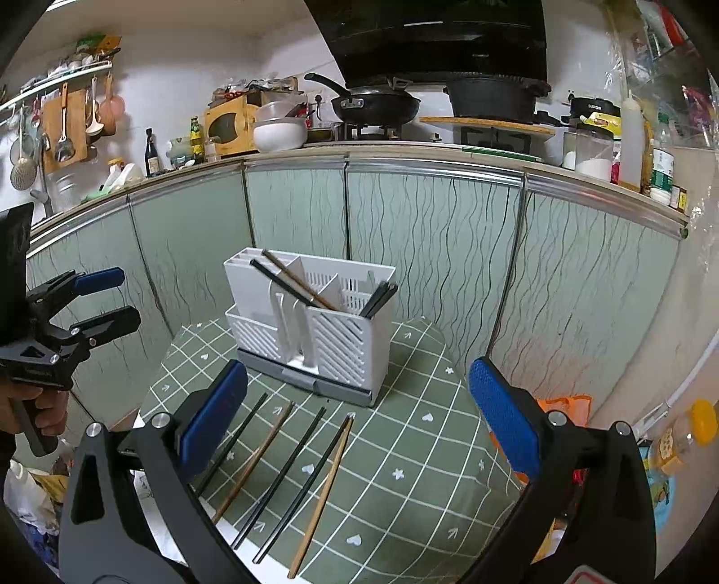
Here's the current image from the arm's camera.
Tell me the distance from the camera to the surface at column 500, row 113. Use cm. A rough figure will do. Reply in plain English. The surface at column 500, row 113 sits 58 centimeters from the camera.
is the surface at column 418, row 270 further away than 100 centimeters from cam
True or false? false
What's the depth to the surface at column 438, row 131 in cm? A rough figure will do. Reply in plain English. The distance from the camera to the surface at column 438, row 131 is 101 centimeters.
